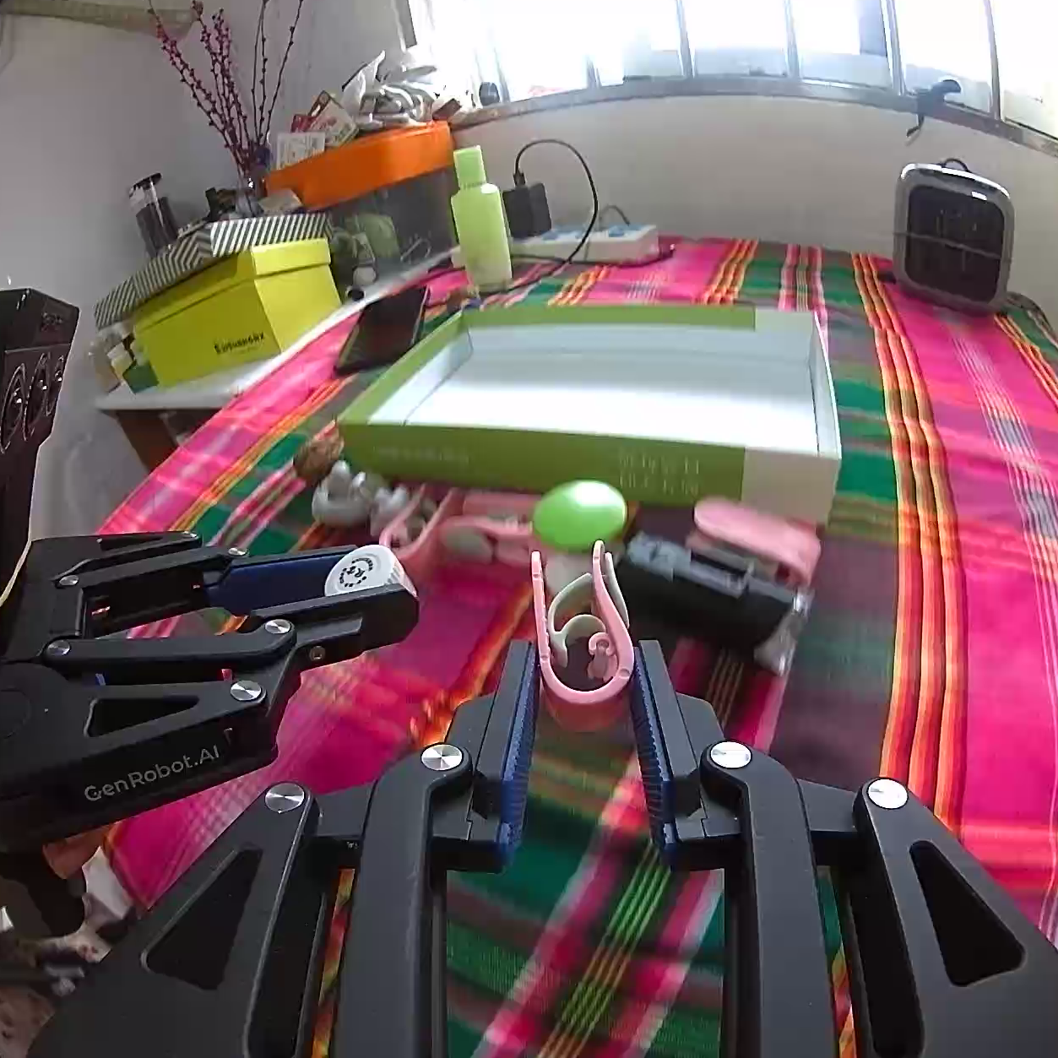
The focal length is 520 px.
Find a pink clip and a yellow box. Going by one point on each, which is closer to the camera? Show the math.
Pink clip: at (593, 708), depth ≈ 10.7 cm
Yellow box: at (255, 301), depth ≈ 44.4 cm
Depths: 10.7 < 44.4
Answer: pink clip
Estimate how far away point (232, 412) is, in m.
0.392
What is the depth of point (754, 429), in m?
0.247
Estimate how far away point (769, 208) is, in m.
0.556
